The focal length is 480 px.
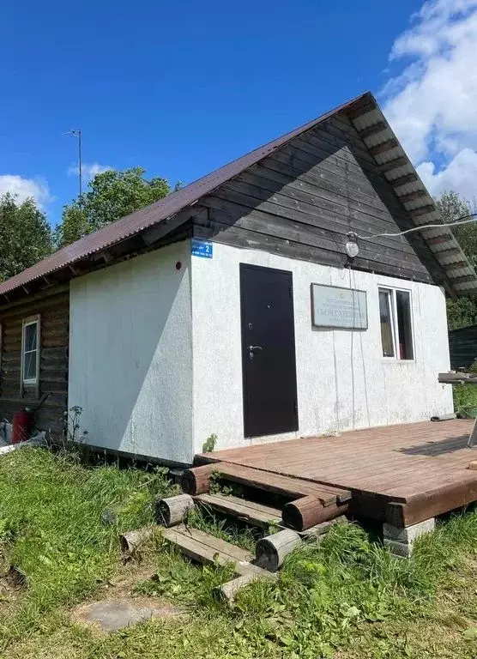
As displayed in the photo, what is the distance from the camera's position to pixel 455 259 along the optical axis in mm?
10133

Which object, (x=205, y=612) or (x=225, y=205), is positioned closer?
(x=205, y=612)

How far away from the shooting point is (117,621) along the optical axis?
3072 millimetres

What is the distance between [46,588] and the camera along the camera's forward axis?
11.2ft

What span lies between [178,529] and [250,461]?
1077 millimetres

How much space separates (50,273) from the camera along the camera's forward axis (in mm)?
7348

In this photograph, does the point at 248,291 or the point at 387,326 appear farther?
the point at 387,326

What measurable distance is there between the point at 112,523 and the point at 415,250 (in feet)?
25.7

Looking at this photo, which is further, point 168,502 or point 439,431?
point 439,431

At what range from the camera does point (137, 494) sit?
4.82m

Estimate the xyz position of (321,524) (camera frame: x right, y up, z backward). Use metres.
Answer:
(0.62, -1.46, -3.63)

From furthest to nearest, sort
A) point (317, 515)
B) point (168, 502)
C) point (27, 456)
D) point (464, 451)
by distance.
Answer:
point (27, 456) > point (464, 451) > point (168, 502) > point (317, 515)

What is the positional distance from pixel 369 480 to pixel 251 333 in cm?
264

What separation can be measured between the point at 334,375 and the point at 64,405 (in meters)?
4.53

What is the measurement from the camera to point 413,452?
546cm

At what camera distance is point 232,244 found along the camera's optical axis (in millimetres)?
6191

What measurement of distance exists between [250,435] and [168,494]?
55.0 inches

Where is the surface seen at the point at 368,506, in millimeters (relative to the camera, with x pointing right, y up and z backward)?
(989, -1349, -3689)

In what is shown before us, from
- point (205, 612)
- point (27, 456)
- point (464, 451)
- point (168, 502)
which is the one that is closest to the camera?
point (205, 612)

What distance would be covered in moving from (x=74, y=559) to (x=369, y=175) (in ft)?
25.8

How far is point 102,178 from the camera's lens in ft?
99.2

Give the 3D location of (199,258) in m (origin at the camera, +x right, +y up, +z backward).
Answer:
(-0.46, 0.84, -5.75)

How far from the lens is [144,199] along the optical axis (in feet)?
95.6
